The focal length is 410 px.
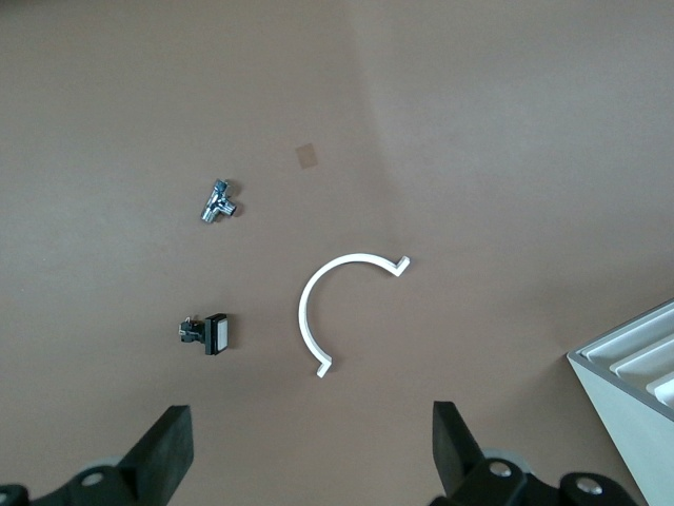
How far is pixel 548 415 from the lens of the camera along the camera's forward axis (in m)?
0.564

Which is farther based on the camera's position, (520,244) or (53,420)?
(53,420)

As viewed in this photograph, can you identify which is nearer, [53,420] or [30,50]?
[30,50]

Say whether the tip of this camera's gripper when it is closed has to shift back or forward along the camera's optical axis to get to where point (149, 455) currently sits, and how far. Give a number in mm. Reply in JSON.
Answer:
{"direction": "back", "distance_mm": 47}

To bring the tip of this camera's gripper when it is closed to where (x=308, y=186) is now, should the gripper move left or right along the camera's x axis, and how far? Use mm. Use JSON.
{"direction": "left", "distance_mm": 33}

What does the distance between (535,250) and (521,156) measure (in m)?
0.126

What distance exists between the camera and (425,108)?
0.532m

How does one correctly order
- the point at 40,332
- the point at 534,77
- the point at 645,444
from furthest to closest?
the point at 40,332 > the point at 534,77 > the point at 645,444

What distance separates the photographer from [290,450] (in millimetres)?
576

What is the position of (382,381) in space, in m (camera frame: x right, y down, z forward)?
(0.059, 0.171, 0.564)

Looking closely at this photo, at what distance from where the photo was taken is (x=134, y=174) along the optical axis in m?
0.547

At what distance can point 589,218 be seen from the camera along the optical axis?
54.0cm

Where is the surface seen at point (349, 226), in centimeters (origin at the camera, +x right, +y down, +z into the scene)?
(1.2, -4.2, 54.7)

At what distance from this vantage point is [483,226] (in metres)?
0.543

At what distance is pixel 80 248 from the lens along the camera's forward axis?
1.829ft

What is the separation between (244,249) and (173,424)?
430mm

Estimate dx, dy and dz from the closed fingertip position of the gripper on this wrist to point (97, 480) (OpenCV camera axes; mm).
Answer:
(-51, -6, -62)

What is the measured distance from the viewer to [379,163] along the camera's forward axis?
53.9 cm

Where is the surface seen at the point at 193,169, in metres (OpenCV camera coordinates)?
(-0.197, -0.118, 0.545)

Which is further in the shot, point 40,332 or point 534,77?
point 40,332

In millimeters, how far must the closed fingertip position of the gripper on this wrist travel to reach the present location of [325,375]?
413

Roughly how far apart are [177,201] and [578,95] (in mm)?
547

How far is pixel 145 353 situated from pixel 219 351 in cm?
11.3

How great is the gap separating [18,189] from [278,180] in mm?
358

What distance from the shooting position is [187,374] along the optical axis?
22.42 inches

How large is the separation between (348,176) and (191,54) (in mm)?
261

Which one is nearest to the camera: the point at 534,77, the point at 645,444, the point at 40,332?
the point at 645,444
